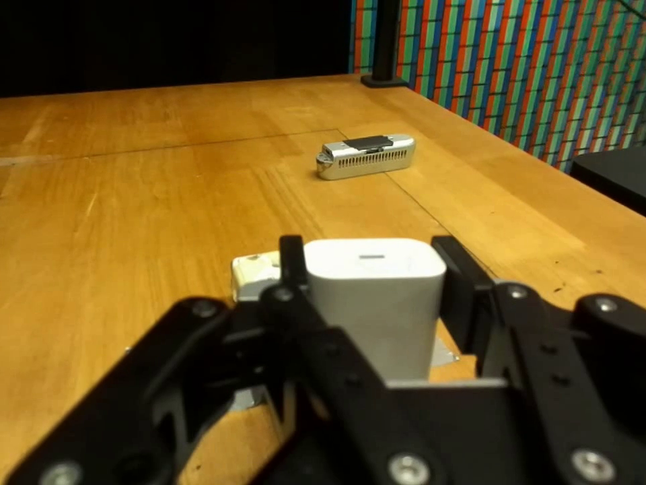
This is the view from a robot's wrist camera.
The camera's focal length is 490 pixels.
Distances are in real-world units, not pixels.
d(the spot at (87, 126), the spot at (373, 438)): 53.0 centimeters
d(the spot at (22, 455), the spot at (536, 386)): 19.1 centimeters
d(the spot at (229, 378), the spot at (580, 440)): 7.4 centimeters
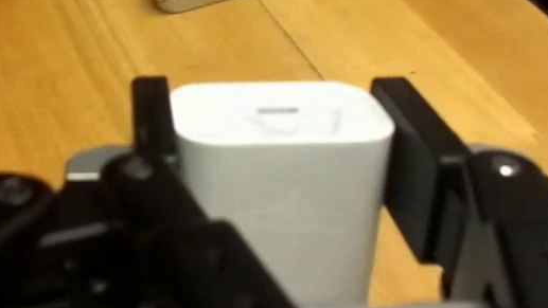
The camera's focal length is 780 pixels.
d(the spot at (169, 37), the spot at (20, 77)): 8.1 centimeters
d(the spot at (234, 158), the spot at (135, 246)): 4.7 centimeters
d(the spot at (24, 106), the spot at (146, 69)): 6.4 centimeters
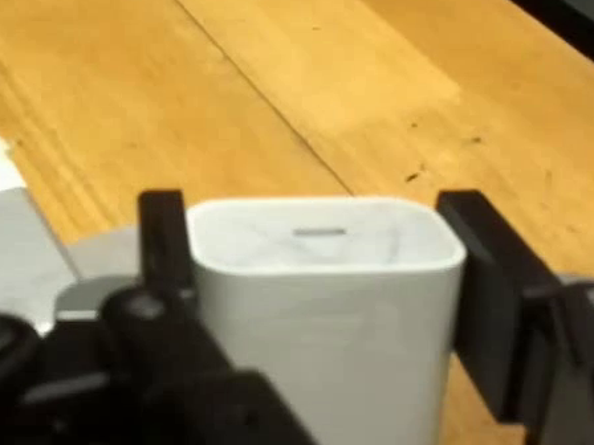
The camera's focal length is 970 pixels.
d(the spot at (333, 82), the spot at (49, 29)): 11.1 centimeters
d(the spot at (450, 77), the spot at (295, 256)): 25.4 centimeters
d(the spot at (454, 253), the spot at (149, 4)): 26.6 centimeters
